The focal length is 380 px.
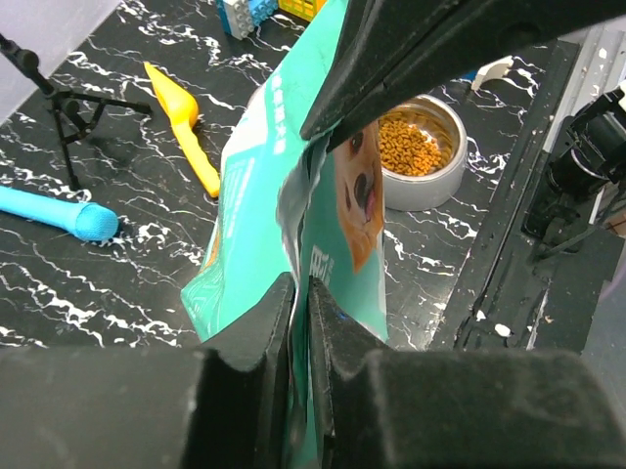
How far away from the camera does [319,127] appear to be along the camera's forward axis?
13.6 centimetres

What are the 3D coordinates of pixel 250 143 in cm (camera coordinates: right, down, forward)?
(-2.8, -4.8, 19.4)

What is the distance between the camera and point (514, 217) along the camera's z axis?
0.495 meters

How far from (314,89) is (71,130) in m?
0.525

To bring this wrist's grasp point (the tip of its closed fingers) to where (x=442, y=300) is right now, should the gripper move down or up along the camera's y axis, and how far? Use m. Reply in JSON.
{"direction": "down", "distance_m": 0.057}

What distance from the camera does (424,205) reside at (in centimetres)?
49.4

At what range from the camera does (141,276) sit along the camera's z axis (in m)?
0.488

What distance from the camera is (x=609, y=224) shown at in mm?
481

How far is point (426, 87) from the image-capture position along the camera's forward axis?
110 mm

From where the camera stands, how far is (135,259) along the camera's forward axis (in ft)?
1.630

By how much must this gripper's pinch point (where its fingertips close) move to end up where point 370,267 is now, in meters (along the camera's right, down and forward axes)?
(0.046, 0.002, 0.112)

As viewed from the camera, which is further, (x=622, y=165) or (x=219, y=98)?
(x=219, y=98)

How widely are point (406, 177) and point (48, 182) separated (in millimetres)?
500

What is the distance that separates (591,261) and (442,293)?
7.50 inches

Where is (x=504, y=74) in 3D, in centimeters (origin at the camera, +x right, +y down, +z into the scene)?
(29.9, -24.5, 57.0)

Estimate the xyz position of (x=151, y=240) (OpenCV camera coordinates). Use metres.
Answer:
(-0.205, 0.004, 0.505)

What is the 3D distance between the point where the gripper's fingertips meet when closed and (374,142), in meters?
0.145

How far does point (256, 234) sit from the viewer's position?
16.6 centimetres

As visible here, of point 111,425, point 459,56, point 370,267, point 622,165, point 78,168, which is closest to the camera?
point 111,425

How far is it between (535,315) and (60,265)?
0.599 metres

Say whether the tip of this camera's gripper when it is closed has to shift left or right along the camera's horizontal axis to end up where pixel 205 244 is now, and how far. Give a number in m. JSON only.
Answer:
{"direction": "left", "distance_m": 0.128}

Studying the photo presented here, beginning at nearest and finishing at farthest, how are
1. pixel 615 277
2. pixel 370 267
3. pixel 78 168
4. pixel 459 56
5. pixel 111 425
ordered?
pixel 111 425
pixel 459 56
pixel 370 267
pixel 615 277
pixel 78 168

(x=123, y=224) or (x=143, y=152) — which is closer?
(x=123, y=224)

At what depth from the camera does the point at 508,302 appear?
456 millimetres

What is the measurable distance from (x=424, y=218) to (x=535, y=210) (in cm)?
14.4

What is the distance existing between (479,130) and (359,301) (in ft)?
1.370

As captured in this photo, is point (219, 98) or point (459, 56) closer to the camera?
point (459, 56)
